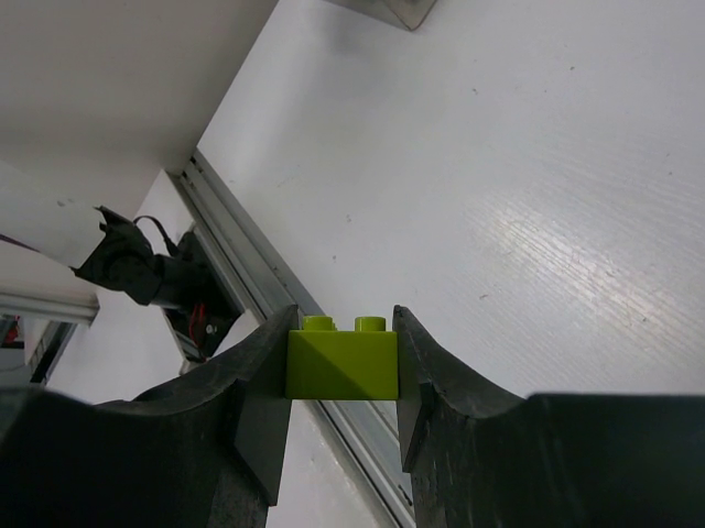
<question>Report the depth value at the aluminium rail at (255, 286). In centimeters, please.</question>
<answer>49.8 cm.</answer>
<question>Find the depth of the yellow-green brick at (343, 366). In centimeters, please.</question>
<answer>12.1 cm.</answer>
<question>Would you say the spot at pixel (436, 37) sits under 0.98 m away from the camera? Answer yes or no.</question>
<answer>Yes.</answer>
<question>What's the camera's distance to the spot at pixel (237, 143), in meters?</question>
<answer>0.611 m.</answer>
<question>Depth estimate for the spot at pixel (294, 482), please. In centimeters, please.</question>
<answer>37.5 cm.</answer>
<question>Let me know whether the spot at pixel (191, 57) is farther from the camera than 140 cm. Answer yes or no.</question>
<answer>No.</answer>
